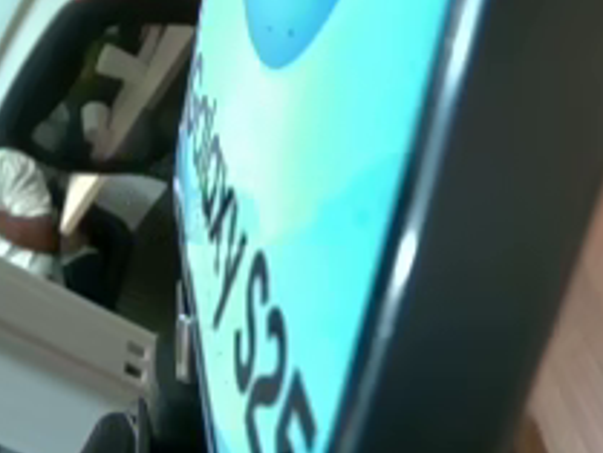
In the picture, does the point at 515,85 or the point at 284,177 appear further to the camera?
the point at 284,177

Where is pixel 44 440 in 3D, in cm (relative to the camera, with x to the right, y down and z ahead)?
(-9.8, 8.1, 35.7)

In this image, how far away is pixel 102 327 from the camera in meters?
0.372

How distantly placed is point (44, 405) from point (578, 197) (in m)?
0.335

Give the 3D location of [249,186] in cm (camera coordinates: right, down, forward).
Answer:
(-0.4, -0.3, 7.1)

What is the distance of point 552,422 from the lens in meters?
0.502

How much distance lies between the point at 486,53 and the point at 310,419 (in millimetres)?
22

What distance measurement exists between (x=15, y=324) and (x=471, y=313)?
32.4 cm

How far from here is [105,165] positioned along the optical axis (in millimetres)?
1978

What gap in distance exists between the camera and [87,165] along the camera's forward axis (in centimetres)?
200.5

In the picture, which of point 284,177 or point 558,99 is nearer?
point 558,99

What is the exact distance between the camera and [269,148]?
65 millimetres

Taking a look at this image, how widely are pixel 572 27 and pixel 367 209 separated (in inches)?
0.49

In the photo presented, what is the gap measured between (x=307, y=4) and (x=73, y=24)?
1369 millimetres

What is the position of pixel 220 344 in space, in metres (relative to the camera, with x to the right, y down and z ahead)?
(-0.007, 0.009, 0.075)

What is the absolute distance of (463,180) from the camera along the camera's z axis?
0.122 ft

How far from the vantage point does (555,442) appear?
495mm

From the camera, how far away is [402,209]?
3.9cm

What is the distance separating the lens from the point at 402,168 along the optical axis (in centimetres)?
3.9
